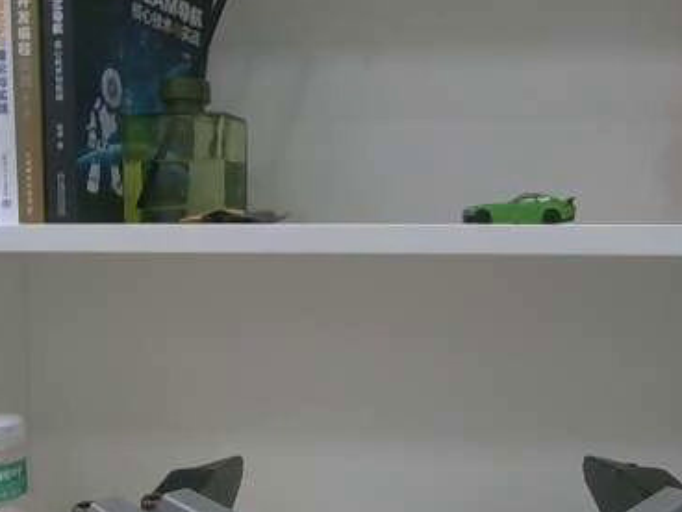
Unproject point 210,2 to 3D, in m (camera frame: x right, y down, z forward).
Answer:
(-0.121, -0.235, 0.702)

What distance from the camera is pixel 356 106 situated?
0.690 metres

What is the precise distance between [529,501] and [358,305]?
248mm

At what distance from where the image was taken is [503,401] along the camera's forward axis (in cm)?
67.5

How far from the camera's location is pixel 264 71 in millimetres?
704

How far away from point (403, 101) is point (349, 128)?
0.183 feet

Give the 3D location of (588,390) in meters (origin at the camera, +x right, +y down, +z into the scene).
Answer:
(0.231, 0.125, 0.663)

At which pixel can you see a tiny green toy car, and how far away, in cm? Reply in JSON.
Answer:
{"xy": [516, 208], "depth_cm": 52.5}

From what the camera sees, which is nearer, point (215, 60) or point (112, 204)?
point (112, 204)

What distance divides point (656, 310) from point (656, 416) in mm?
99

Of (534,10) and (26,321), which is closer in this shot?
(534,10)

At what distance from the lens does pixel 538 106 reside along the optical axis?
0.663 meters

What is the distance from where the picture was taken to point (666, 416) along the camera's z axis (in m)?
0.652

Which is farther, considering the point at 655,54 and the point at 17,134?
the point at 655,54

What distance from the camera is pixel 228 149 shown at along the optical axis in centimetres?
58.7

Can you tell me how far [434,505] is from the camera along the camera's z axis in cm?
68.8

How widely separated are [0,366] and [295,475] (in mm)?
302

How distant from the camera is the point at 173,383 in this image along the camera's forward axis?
728mm
